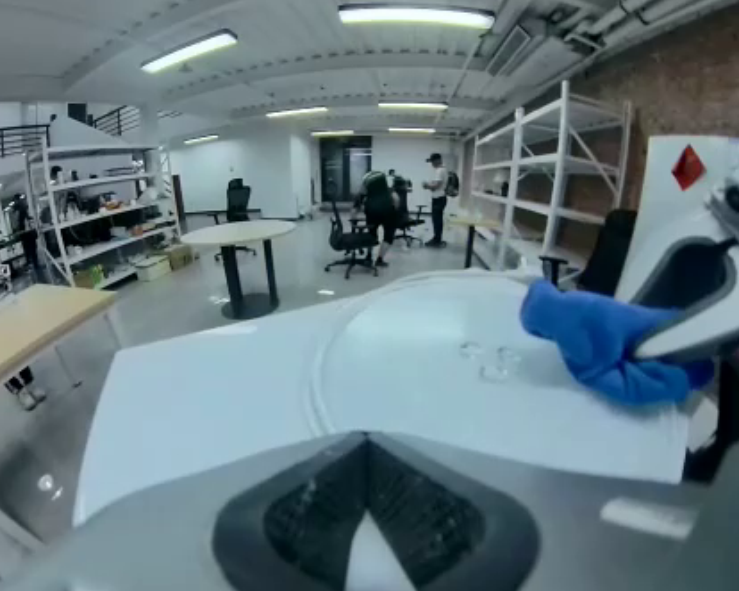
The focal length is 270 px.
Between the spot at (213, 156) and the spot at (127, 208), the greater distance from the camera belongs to the spot at (213, 156).
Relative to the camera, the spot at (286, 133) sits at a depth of 493 centimeters.
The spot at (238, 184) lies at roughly 357 centimeters from the camera.
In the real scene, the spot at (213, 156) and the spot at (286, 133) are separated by 184 centimeters, point to point.
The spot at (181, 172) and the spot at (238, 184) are 335 centimeters apart.
